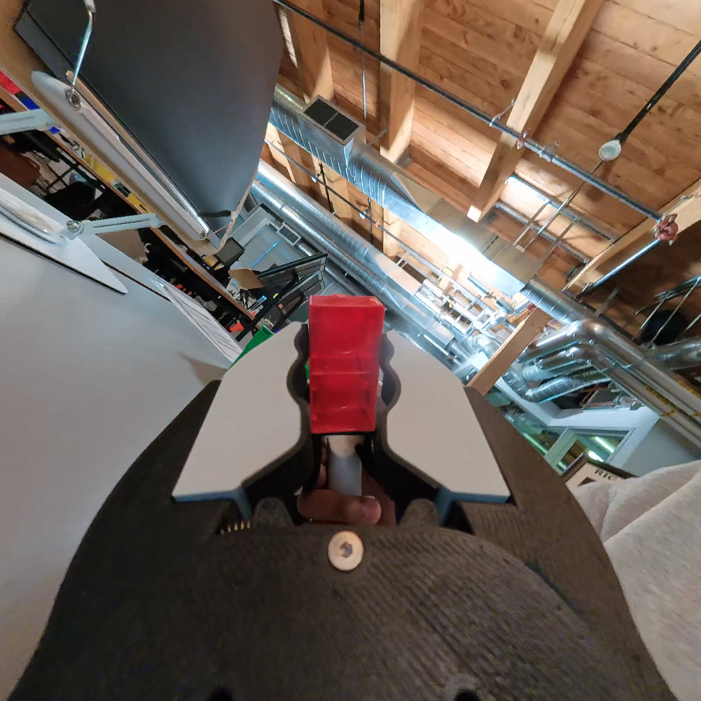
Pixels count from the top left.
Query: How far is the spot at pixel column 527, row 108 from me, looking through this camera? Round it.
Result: I'd estimate 7 feet.
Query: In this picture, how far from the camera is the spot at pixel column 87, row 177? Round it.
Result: 12 feet from the camera.
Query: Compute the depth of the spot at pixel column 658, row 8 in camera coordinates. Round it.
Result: Around 5 feet.
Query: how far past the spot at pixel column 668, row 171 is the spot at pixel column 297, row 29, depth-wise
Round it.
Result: Around 3 feet deeper.
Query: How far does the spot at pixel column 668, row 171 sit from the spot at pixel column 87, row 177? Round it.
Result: About 19 feet apart.
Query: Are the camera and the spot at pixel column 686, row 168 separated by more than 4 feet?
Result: yes
